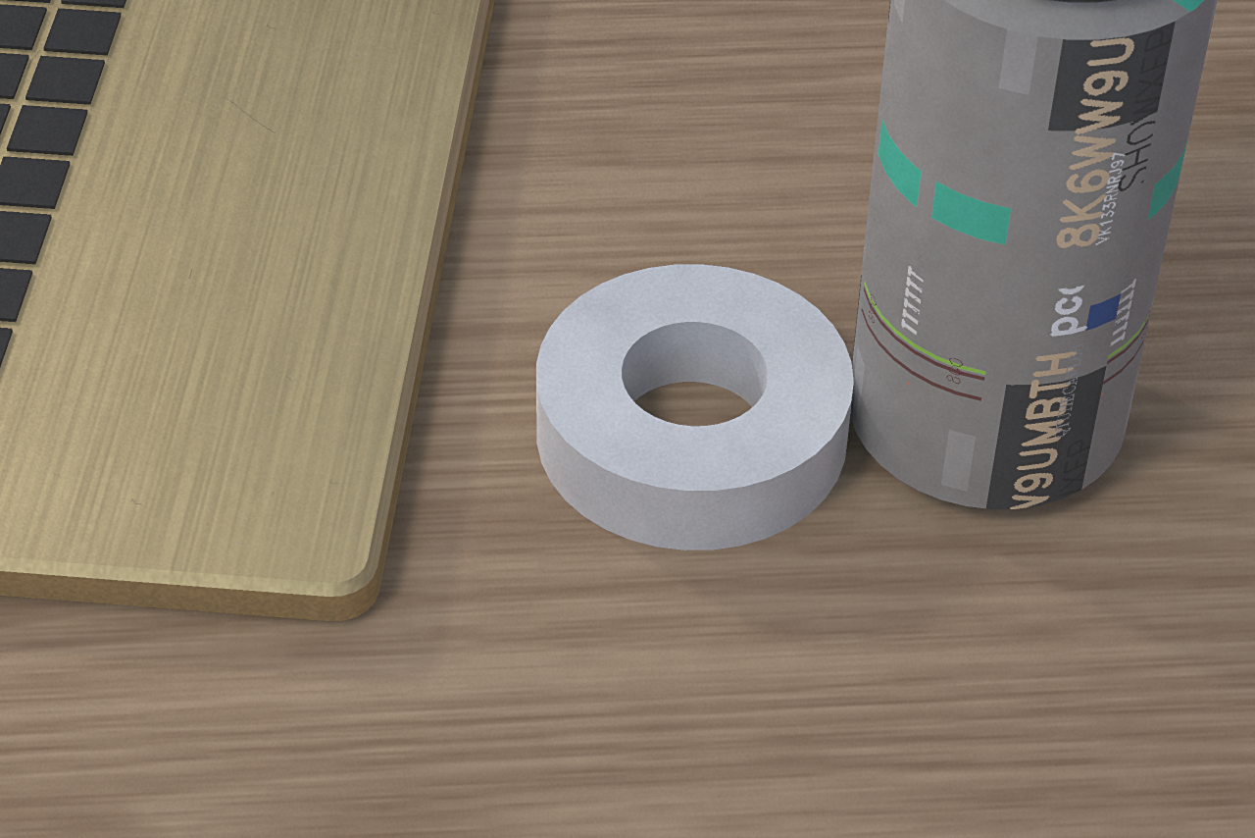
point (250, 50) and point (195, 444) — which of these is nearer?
point (195, 444)

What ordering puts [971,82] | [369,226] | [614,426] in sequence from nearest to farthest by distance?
[971,82], [614,426], [369,226]

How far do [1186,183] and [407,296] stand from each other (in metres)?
0.20

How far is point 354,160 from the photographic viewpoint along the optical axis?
26.10 inches

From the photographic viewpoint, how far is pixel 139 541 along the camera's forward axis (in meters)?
0.58

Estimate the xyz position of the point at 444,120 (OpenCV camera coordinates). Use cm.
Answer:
(-4.4, -7.2, 67.4)

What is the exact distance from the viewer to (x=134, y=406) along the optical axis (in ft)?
1.99

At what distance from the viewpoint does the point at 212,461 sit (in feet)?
1.95

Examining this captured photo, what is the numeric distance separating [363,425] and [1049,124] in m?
0.17

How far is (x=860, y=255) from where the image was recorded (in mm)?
660

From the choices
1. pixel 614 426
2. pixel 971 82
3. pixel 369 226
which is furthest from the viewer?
pixel 369 226

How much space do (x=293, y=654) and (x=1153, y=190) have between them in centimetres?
19.8

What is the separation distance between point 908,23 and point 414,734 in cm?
17.2

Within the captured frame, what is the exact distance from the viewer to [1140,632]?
58.2 cm

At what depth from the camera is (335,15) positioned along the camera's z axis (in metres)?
0.70

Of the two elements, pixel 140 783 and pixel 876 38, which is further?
pixel 876 38

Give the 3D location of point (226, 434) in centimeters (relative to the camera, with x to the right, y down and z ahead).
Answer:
(-8.7, 0.3, 60.0)

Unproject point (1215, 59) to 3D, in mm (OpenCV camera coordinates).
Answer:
(151, -92, 714)

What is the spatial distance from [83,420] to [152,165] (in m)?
0.08

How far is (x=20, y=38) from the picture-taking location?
0.69 metres

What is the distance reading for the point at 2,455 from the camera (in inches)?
23.43
